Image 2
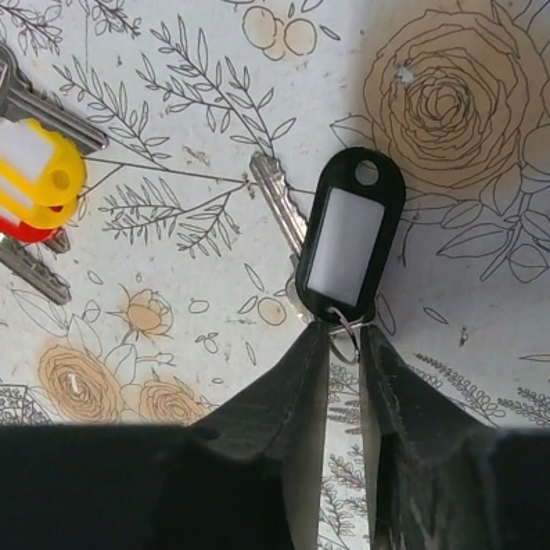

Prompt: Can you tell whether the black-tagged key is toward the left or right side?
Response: right

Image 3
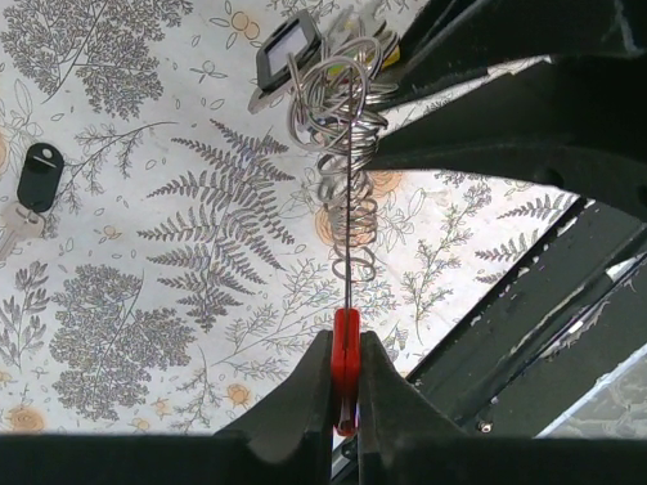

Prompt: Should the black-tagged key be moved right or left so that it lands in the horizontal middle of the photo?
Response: right

